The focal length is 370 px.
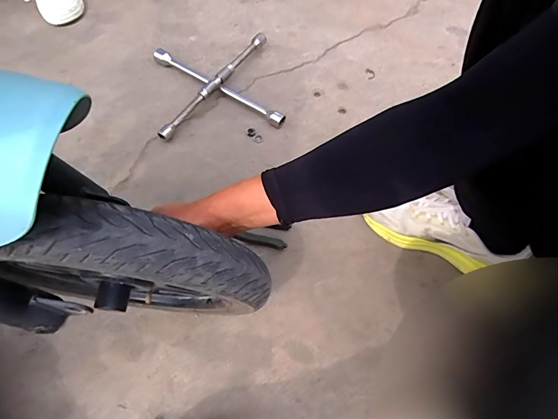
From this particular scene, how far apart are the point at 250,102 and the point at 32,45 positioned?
0.552 metres

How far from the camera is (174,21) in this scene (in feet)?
3.086

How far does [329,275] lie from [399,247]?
131 millimetres

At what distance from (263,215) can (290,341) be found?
0.830 feet

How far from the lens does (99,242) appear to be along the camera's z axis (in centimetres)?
27.2

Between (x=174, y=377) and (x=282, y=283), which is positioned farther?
(x=282, y=283)

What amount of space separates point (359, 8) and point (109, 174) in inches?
29.90

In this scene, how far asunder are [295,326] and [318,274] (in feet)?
0.310

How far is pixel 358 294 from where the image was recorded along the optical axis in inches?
24.22

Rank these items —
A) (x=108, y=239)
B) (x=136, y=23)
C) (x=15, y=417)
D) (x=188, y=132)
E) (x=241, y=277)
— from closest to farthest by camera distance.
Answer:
1. (x=108, y=239)
2. (x=241, y=277)
3. (x=15, y=417)
4. (x=188, y=132)
5. (x=136, y=23)

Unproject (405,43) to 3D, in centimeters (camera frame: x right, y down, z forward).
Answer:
(30.1, -39.7, 90.8)

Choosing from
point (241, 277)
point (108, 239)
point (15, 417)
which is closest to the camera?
point (108, 239)

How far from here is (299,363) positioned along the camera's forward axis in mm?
559

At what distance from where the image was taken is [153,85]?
2.709ft

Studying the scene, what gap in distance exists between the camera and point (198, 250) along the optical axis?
0.307 m

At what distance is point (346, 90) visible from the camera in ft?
2.740

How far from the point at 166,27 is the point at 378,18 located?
53.8 centimetres

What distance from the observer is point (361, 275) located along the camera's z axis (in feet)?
2.070

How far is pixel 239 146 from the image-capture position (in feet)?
2.467

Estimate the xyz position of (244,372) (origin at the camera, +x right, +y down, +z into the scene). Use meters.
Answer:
(-0.051, 0.239, 0.548)

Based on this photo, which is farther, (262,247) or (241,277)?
(262,247)

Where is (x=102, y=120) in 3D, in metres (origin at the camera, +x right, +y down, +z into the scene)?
(-0.371, -0.186, 0.759)
